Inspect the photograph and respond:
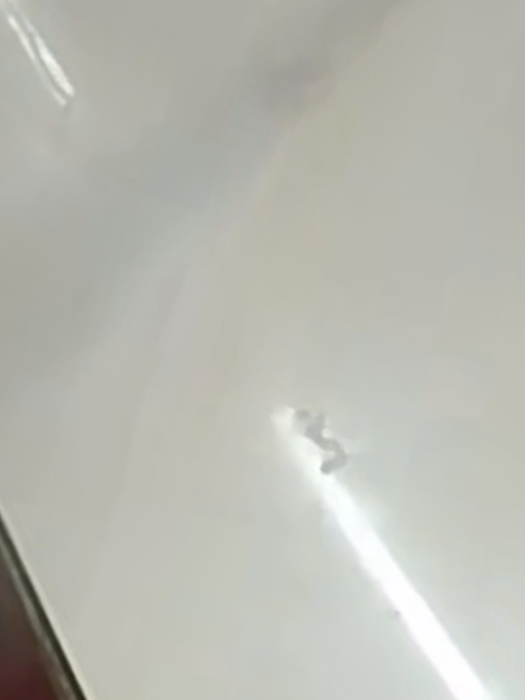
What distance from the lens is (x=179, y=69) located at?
13.60 inches

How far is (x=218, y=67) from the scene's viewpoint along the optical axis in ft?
1.111

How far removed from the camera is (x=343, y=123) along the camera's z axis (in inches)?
12.59

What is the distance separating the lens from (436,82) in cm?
32.0

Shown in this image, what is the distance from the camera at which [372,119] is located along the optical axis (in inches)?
12.55

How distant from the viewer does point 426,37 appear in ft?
1.074

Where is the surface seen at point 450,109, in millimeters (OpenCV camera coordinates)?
(45, -58, 315)

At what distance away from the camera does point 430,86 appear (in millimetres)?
320

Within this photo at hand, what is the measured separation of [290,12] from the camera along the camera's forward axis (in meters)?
0.345

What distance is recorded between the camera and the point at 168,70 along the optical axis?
345 millimetres
